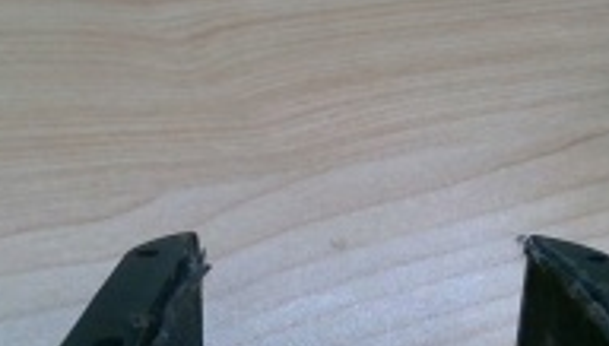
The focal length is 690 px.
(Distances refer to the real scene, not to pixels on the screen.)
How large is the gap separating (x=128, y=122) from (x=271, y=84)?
0.038 meters

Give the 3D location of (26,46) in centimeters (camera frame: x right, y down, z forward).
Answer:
(-6.8, -3.1, 17.2)

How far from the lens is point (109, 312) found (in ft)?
0.254

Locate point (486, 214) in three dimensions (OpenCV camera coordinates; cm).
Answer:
(4.4, 1.0, 16.5)

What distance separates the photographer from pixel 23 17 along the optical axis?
0.178m

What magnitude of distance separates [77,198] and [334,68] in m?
0.076

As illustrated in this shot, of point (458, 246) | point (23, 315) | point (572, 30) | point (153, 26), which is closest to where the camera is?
point (23, 315)

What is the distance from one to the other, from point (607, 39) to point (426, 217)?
3.91 inches

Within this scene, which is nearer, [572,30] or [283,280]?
[283,280]

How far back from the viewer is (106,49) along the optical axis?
17.6 cm

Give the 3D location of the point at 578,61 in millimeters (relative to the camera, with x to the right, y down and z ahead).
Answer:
(81, -32, 208)

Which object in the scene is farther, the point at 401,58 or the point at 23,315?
the point at 401,58

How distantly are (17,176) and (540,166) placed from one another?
0.414 ft

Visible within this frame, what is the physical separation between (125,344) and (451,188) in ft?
0.369

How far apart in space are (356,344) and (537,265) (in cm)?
5.3

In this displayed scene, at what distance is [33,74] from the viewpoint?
0.167 metres

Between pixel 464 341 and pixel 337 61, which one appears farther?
pixel 337 61

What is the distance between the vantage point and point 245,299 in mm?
140

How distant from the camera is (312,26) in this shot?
196 millimetres

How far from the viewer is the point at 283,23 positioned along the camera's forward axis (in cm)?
19.5

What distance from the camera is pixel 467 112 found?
0.186 metres

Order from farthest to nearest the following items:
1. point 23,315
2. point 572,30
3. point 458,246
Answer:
point 572,30, point 458,246, point 23,315

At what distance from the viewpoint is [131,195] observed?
5.93 inches
